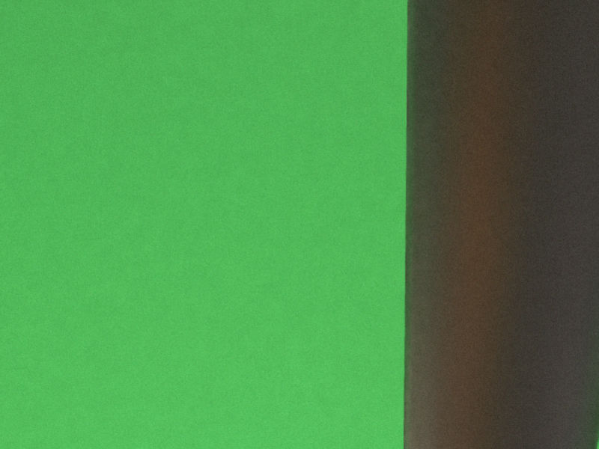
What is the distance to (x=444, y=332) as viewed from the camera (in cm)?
41.9

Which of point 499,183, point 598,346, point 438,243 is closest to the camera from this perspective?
point 499,183

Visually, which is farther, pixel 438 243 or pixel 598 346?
pixel 598 346

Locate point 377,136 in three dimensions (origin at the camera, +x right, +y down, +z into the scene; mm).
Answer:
(150, -168, 2371)

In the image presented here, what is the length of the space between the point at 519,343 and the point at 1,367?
61.01 inches

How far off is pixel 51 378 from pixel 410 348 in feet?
4.833

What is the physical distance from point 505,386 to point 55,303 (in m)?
1.610

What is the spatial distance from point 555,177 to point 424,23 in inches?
2.32

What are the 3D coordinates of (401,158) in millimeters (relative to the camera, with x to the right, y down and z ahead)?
(192, -124, 2331)

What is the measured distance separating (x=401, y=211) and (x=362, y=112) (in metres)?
0.287

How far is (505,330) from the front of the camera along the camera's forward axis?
0.405 metres

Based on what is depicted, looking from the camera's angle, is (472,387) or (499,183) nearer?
(499,183)

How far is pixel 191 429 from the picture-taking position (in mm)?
1811

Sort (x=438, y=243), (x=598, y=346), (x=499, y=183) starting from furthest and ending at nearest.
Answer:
(x=598, y=346) → (x=438, y=243) → (x=499, y=183)

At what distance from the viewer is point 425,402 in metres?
0.453

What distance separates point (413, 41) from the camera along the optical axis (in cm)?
36.8

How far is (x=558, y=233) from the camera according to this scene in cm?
37.7

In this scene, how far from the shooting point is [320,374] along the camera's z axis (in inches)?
75.44

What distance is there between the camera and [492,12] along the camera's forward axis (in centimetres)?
33.2

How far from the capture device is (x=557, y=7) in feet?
1.070

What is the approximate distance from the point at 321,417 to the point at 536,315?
1479mm

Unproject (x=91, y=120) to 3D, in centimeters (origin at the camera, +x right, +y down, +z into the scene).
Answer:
(-38.7, -19.3, 231.0)
